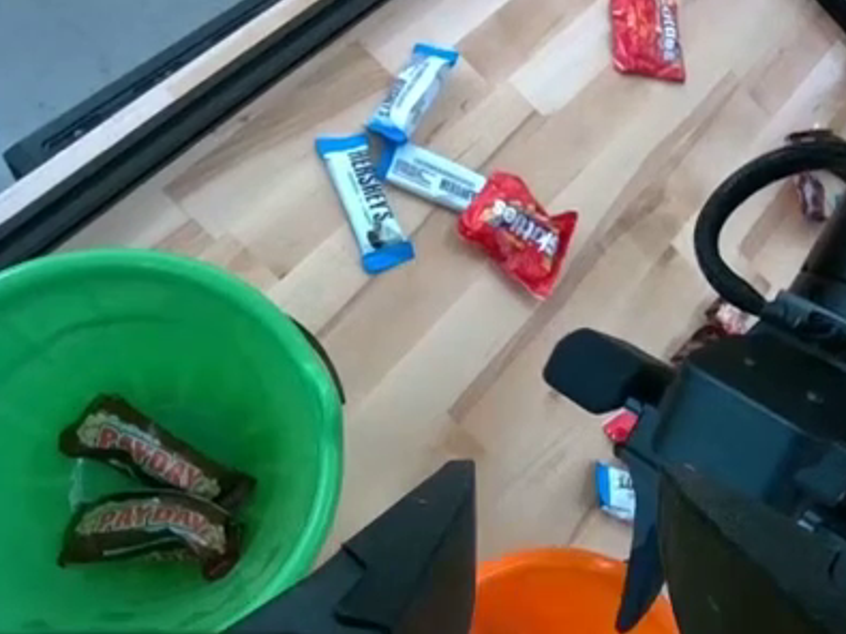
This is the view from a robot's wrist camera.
**Question:** If the gripper were moved 400 mm forward, would its fingertips pass beyond the brown candy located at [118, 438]?
**Answer:** Yes

**Question:** If the camera stays put, does the brown candy need to go right or left to end up horizontally centred?
**Answer:** right

**Question:** is the green basket located at [138, 324] on the left or right of the robot's hand in this shot?
**Answer:** left

**Question:** Moving the green basket located at [138, 324] toward the brown candy: up or down, as seen in the picture?
**Answer:** down

